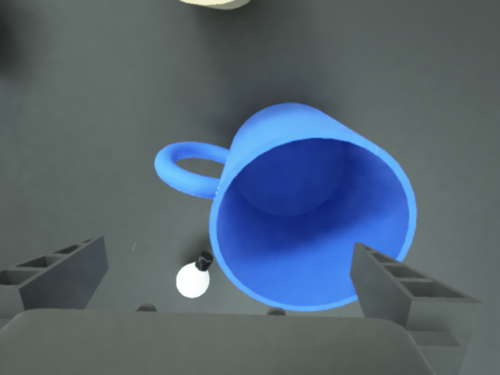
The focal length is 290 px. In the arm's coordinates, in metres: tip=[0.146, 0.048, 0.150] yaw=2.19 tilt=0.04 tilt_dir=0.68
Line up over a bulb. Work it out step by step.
Bulb: at (195, 275)
Where the gripper would land: (239, 178)
Offset right in the picture ≈ -0.034 m
Offset up in the picture ≈ -0.077 m
Picture right, in the arm's axes = (cos(yaw), sin(yaw)) = (cos(2.19), sin(2.19)) = (-0.580, 0.814)
Picture up, in the arm's axes = (-sin(yaw), cos(yaw)) = (-0.814, -0.580)
Move = offset right × picture right + offset up × picture up = -0.034 × (-0.580, 0.814) + (-0.077) × (-0.814, -0.580) = (0.082, 0.017) m
Goal = tip + move = (0.146, 0.048) + (0.082, 0.017) = (0.228, 0.065) m
Length of the move = √(0.082² + 0.017²) = 0.084 m
Lined up before moving (within 0.02 m)? 0.084 ≥ 0.02, so no
